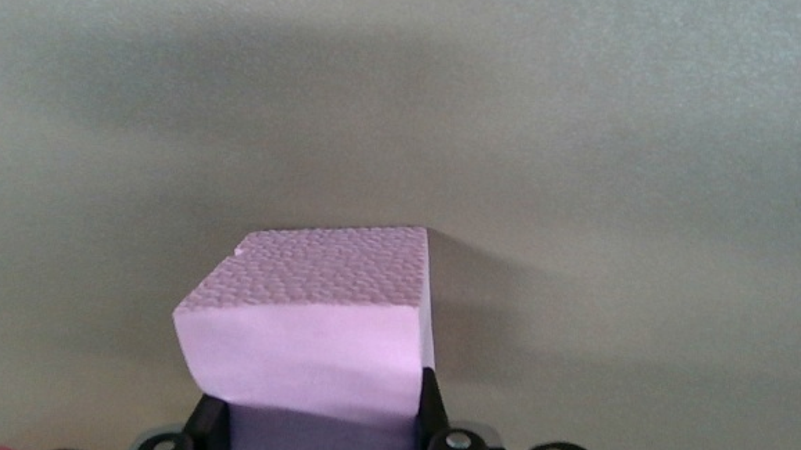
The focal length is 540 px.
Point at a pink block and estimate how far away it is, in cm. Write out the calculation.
Pixel: (306, 330)
Opposite edges: (198, 382), (421, 375)
Size in the image = √((421 − 198)² + (382 − 375)²) = 223 px
Real size ≈ 5.4 cm
Distance from the camera = focal length × real size ÷ size in the image = 540 × 5.4 ÷ 223 = 13.1 cm
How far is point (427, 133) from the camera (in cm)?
16.5
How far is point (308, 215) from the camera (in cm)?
17.9
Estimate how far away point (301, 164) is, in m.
0.175
